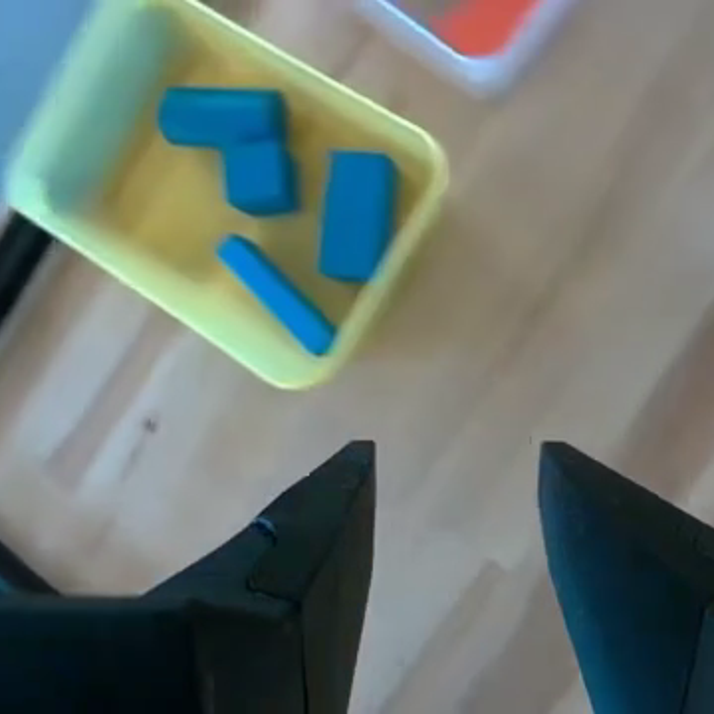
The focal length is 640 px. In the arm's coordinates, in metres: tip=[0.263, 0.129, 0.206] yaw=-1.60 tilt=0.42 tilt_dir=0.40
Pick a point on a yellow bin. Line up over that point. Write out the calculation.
Yellow bin: at (119, 191)
Where the gripper would land: (512, 415)
Offset right in the picture ≈ -0.215 m
Offset up in the picture ≈ 0.125 m
Picture right, in the arm's axes = (cos(yaw), sin(yaw)) = (cos(-1.60), sin(-1.60)) = (-0.029, -1.000)
Picture up, in the arm's axes = (-sin(yaw), cos(yaw)) = (1.000, -0.029)
Move = offset right × picture right + offset up × picture up = -0.215 × (-0.029, -1.000) + 0.125 × (1.000, -0.029) = (0.131, 0.211) m
New position = tip + move = (0.263, 0.129) + (0.131, 0.211) = (0.394, 0.340) m
Length of the move = √(0.131² + 0.211²) = 0.248 m
Lined up before the move (within 0.02 m)? 0.248 ≥ 0.02, so no
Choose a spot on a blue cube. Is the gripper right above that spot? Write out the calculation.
Blue cube: at (357, 221)
Where the gripper would land: (512, 415)
Offset right in the picture ≈ -0.070 m
Offset up in the picture ≈ 0.093 m
Picture right, in the arm's axes = (cos(yaw), sin(yaw)) = (cos(-1.60), sin(-1.60)) = (-0.029, -1.000)
Picture up, in the arm's axes = (-sin(yaw), cos(yaw)) = (1.000, -0.029)
Move = offset right × picture right + offset up × picture up = -0.070 × (-0.029, -1.000) + 0.093 × (1.000, -0.029) = (0.095, 0.067) m
New position = tip + move = (0.263, 0.129) + (0.095, 0.067) = (0.358, 0.196) m
Length of the move = √(0.095² + 0.067²) = 0.116 m
Lined up (within 0.02 m)? 0.116 ≥ 0.02, so no
